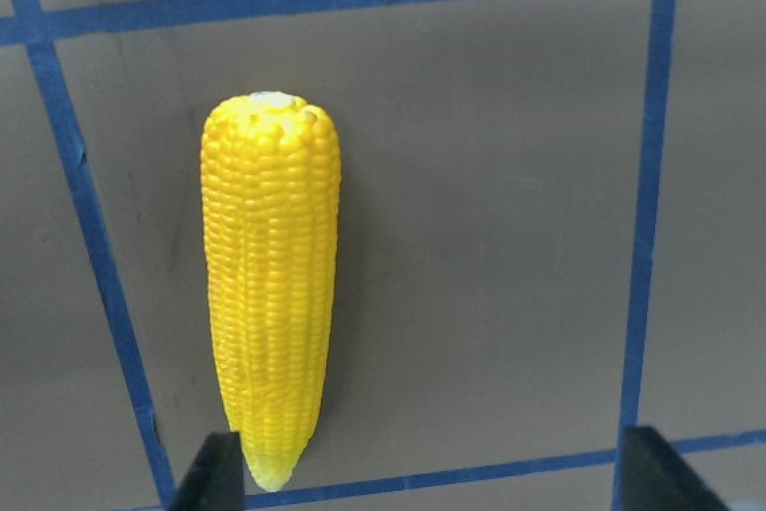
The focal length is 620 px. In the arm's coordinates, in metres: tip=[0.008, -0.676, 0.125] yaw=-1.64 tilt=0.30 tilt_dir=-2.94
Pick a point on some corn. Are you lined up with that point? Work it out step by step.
Corn: at (272, 171)
Where the gripper would land: (382, 247)
Error right in the picture ≈ -0.042 m
Error up in the picture ≈ 0.051 m
Picture right, in the arm's axes = (cos(yaw), sin(yaw)) = (cos(-1.64), sin(-1.64)) = (-0.069, -0.998)
Picture up, in the arm's axes = (-sin(yaw), cos(yaw)) = (0.998, -0.069)
Move = error right × picture right + error up × picture up = -0.042 × (-0.069, -0.998) + 0.051 × (0.998, -0.069) = (0.054, 0.038) m
Target = tip + move = (0.008, -0.676) + (0.054, 0.038) = (0.062, -0.638) m
Distance to move = √(0.054² + 0.038²) = 0.066 m
Lined up (within 0.02 m)? 0.066 ≥ 0.02, so no
